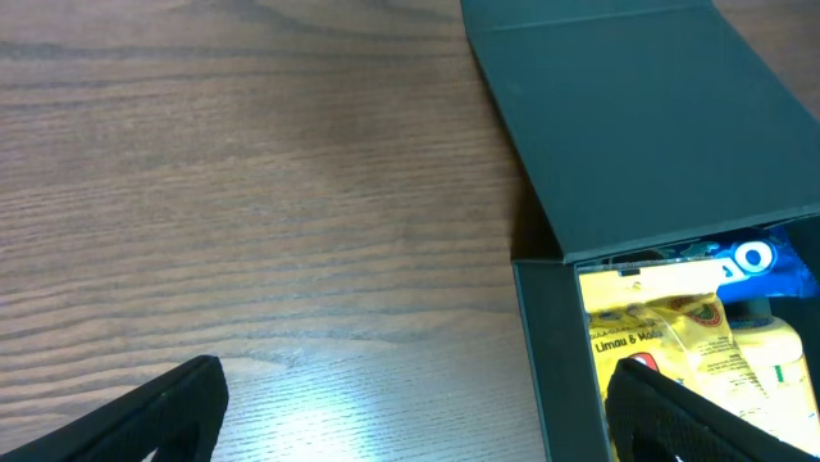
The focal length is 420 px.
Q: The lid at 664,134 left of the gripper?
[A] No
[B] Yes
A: A
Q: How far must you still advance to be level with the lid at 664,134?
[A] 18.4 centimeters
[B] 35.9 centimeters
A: A
